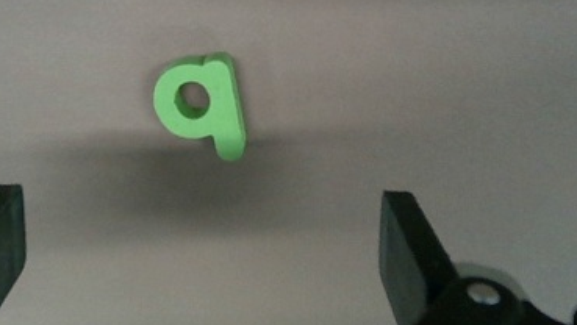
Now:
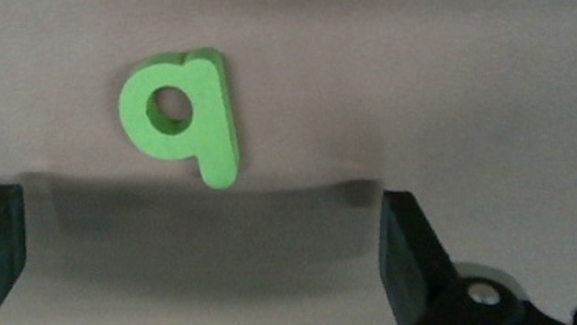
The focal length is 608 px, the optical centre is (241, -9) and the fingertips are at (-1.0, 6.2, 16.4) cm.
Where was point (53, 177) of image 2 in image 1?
[96, 149]
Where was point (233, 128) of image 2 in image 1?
[241, 114]
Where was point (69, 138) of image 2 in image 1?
[111, 119]
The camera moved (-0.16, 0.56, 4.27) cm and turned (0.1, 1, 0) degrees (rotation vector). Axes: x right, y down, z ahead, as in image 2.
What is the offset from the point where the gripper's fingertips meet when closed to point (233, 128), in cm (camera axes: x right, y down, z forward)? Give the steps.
Same point in image 1: (241, 114)
Lens distortion: small
With the camera's turn undone = (241, 114) rotated by (-0.1, -1, 0) degrees = (230, 115)
Shift in y = 115 − 128 = -13 px
Pixels from centre = 115 − (-9) = 124 px
Depth = (focal length × move down − pixels from centre × move ahead) ÷ shift = (608 × 0.56 − 124 × 4.27) ÷ (-13) = (340.48 − 529.48) ÷ (-13) = -189 ÷ (-13) = 14.5 cm
Right of the camera = (x − centre x) × depth ÷ focal length = (233 − 241) × 14.5 ÷ 608 = -0.2 cm
Down from the camera = (y − centre y) × depth ÷ focal length = (128 − (-9)) × 14.5 ÷ 608 = 3.3 cm
Offset = (right, down, depth) − fingertips = (-0.2, 3.3, 14.5) − (-1.0, 6.2, 16.4) = (0.8, -2.9, -1.9) cm
Between the fingers? no
